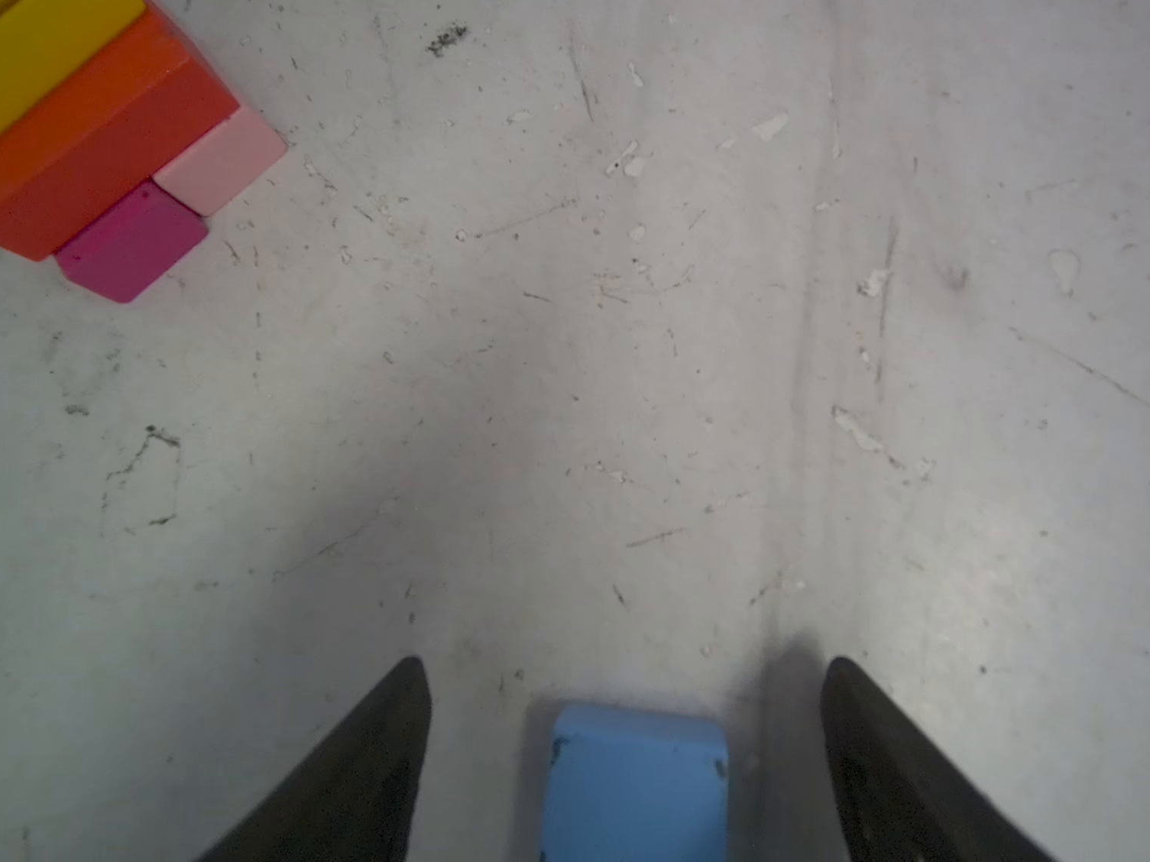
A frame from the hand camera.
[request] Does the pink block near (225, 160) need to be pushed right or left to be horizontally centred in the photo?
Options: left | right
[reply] right
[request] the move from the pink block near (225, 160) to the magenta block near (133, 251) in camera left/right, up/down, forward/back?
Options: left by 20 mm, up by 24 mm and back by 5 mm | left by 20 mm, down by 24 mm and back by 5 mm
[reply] left by 20 mm, down by 24 mm and back by 5 mm
